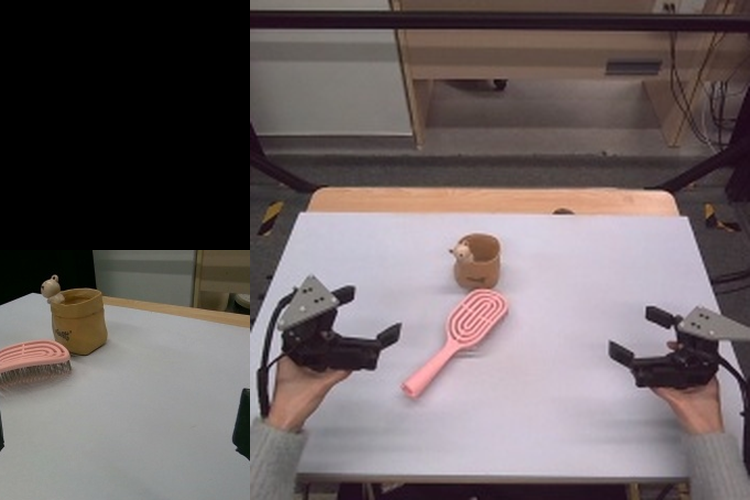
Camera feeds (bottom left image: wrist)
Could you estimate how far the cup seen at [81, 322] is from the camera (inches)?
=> 12.6 inches.
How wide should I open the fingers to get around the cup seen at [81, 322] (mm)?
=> 77 millimetres.
